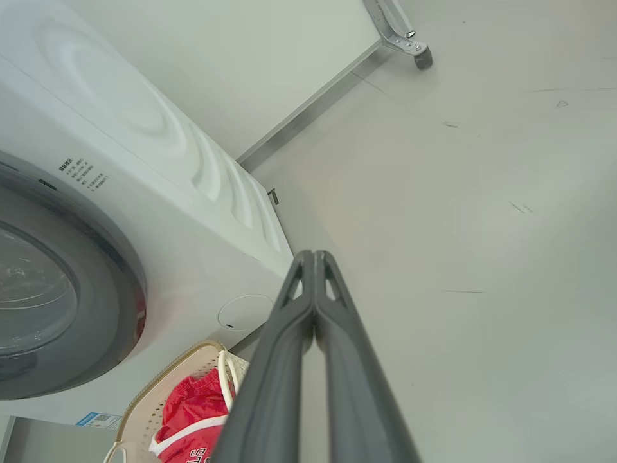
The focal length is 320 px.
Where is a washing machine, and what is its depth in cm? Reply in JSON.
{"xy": [92, 253], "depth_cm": 38.4}
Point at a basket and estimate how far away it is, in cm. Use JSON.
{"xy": [206, 355], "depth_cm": 55.4}
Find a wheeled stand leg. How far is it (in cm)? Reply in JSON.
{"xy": [389, 20], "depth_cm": 88.1}
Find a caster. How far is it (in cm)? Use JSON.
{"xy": [423, 60], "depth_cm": 81.5}
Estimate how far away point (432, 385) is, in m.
0.43
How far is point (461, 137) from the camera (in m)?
0.64
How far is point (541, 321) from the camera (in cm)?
39.5
